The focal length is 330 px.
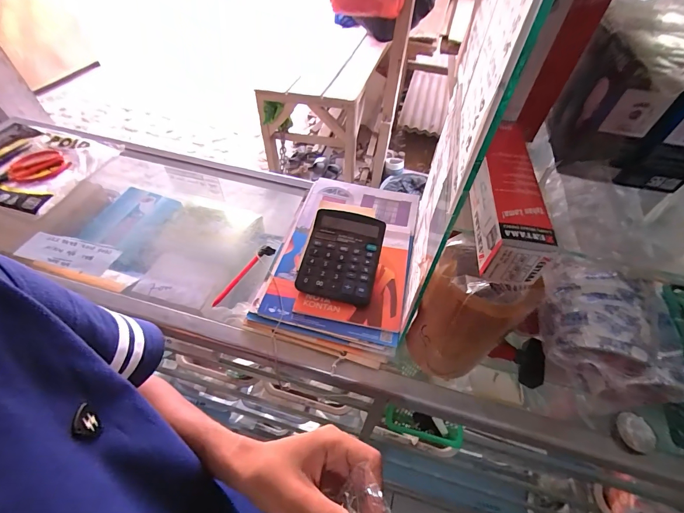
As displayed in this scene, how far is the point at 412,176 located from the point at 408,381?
1.961 m

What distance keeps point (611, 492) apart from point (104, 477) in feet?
3.191

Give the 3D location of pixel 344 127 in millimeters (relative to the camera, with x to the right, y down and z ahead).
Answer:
(18, -884, 2268)

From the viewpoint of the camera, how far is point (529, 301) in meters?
0.322

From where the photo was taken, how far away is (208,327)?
0.498 m

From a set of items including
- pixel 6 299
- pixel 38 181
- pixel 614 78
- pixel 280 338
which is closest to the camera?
pixel 6 299

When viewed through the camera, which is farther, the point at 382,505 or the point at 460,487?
the point at 460,487

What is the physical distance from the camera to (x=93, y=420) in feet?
0.819

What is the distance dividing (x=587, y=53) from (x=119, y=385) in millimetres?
508

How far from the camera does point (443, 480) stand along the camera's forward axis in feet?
3.372

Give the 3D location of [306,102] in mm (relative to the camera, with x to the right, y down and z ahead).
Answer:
(-209, -913, 1961)

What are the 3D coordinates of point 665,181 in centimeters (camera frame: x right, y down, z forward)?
(31.4, -7.3, 32.2)

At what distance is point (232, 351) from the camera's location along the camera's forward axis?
19.20 inches

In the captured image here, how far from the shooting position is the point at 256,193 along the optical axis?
0.772 metres

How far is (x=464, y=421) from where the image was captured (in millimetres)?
446

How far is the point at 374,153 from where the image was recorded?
2.698 metres

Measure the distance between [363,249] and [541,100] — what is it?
1.003 ft

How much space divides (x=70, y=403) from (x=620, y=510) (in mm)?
1005

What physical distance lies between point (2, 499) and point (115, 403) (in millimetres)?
95

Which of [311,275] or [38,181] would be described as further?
[38,181]

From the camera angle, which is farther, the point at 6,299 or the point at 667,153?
the point at 667,153

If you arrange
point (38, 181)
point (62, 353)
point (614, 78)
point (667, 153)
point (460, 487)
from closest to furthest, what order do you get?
1. point (62, 353)
2. point (614, 78)
3. point (667, 153)
4. point (38, 181)
5. point (460, 487)

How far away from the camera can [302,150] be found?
261.5cm
